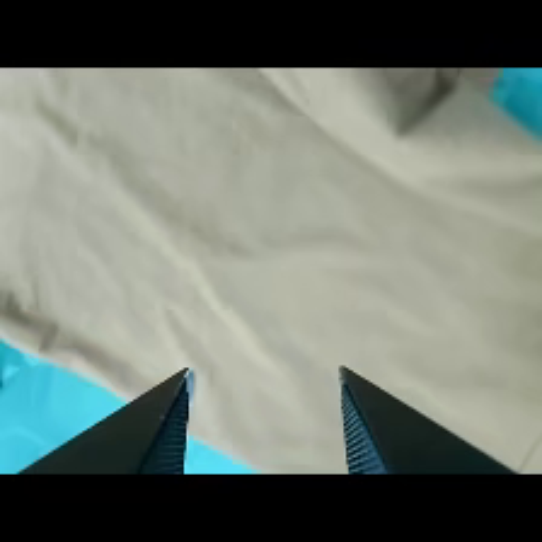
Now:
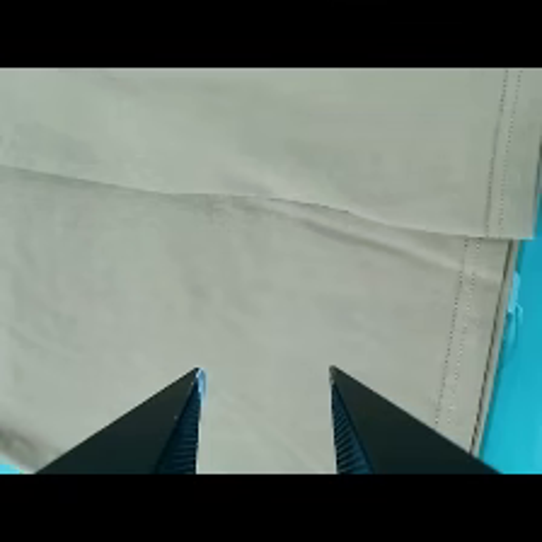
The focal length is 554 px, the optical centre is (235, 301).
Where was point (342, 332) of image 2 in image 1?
hidden
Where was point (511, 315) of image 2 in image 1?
out of view
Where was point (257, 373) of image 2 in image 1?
[298, 439]
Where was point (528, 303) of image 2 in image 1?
out of view
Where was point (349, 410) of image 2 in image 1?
on the gripper
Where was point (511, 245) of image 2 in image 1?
out of view
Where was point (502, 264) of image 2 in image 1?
out of view
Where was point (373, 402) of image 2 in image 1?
on the gripper
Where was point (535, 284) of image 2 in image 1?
out of view
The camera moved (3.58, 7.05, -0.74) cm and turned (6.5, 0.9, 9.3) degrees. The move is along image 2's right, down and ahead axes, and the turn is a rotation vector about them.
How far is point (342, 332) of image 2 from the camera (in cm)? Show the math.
Same point in image 1: hidden, so can't triangulate
Depth by eye ≈ 31.0 cm
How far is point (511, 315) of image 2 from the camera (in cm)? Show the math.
Same point in image 1: out of view, so can't triangulate
Depth by eye ≈ 28.1 cm
